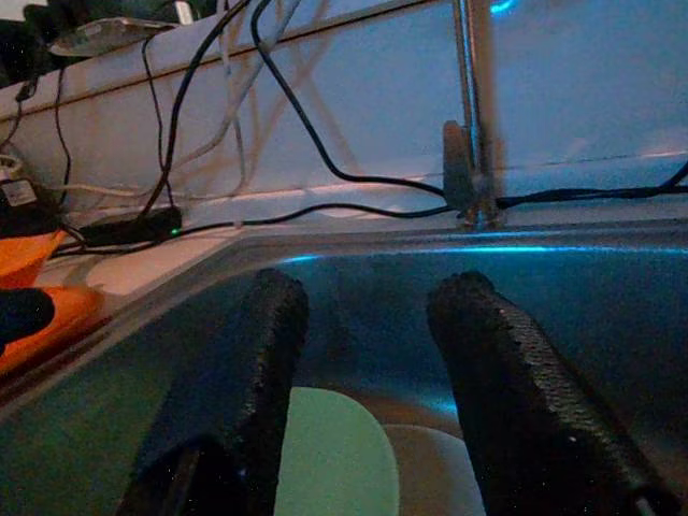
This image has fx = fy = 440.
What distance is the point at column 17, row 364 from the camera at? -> 0.29m
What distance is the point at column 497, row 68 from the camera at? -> 0.39m
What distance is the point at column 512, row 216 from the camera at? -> 0.40m
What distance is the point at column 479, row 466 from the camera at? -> 0.07m
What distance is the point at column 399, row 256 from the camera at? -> 0.40m
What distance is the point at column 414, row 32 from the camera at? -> 0.40m
